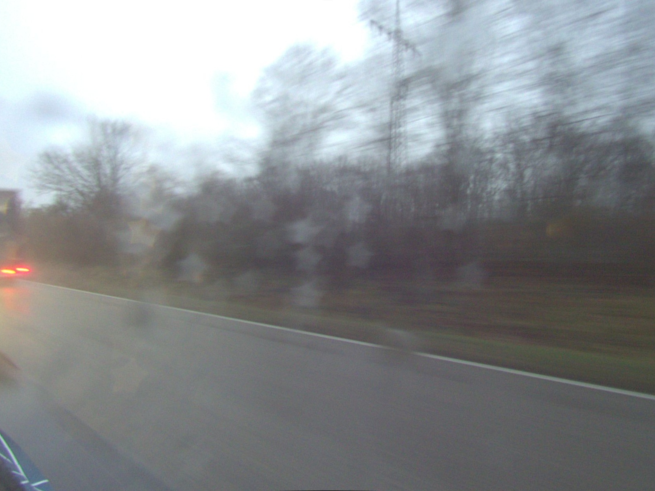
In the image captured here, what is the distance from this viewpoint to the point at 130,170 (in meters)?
31.7

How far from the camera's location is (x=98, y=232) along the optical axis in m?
27.2

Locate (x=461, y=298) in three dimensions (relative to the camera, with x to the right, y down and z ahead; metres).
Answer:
(2.89, 1.12, 8.79)

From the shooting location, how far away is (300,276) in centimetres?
1282

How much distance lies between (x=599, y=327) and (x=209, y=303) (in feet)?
31.4

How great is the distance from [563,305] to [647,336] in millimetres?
1406

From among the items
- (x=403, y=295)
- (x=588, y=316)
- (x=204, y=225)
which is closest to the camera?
(x=588, y=316)

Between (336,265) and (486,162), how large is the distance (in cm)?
515

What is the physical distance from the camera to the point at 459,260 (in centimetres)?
963

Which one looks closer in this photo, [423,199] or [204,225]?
[423,199]

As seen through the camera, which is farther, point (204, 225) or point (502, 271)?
point (204, 225)

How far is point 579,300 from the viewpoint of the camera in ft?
24.6

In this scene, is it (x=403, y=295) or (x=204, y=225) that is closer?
(x=403, y=295)

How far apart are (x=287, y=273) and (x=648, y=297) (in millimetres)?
9464

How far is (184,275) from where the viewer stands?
17.4 metres

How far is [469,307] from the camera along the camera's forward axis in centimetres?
853

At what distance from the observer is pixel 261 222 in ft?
47.8

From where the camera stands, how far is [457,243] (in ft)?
31.4

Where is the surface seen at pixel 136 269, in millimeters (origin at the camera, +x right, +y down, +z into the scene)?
(-9868, 1202, 21152)

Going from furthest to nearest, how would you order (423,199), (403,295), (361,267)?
(361,267) → (423,199) → (403,295)

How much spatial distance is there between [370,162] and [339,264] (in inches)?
123

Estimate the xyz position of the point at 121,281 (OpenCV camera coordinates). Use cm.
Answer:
(-1031, 175, 2051)

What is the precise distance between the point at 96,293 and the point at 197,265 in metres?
4.21
